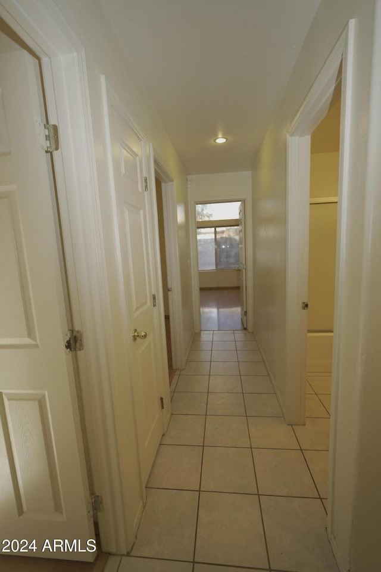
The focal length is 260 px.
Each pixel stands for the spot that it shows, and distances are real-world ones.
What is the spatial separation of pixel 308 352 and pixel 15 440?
2.68m

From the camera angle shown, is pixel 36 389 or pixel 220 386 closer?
pixel 36 389

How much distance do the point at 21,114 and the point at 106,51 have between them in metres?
0.59

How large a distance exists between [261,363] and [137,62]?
9.46 ft

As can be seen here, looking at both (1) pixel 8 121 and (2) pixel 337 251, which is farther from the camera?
(2) pixel 337 251

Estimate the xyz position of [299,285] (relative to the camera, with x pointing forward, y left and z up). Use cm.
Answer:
(181, -76, 0)

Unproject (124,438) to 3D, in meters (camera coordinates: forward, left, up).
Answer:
(1.20, 0.31, -0.71)

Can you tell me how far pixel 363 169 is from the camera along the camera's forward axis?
0.84m

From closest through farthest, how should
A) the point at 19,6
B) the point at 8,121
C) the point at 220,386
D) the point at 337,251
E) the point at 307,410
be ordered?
the point at 19,6, the point at 8,121, the point at 337,251, the point at 307,410, the point at 220,386

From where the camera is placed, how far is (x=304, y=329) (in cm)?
185

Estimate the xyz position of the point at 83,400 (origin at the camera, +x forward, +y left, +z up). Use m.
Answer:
(1.08, 0.45, -0.48)

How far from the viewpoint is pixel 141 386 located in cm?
152

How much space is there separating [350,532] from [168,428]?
130cm

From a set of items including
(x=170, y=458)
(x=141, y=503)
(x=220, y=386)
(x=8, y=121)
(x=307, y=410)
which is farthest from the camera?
(x=220, y=386)

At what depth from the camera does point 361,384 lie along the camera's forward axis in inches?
35.4

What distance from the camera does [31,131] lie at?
2.87 ft

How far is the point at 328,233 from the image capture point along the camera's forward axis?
111 inches

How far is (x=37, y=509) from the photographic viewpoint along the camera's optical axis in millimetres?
1139

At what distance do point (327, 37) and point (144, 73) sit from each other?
39.6 inches

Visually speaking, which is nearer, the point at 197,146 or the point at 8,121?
the point at 8,121

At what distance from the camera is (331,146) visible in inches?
102

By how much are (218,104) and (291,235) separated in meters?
1.17

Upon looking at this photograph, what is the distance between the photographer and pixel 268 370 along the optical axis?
277cm
